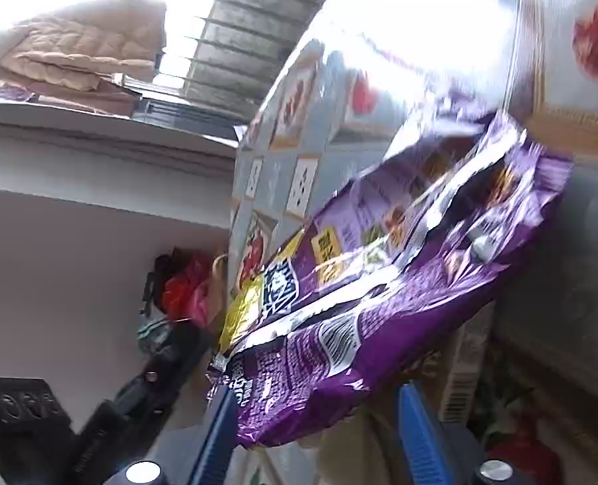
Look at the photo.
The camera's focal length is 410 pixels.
- How big is the depth gap between the spot at 82,236 and the spot at 328,191? (in metres)
- 1.05m
- Is the spot at 287,48 or is the spot at 46,314 the farther one from the camera?
- the spot at 287,48
- In terms of distance to the camera, which is greater: the spot at 263,200 or the spot at 17,123?
- the spot at 17,123
- From this vantage point, how far off is the spot at 476,460? (in metres)
- 0.08m
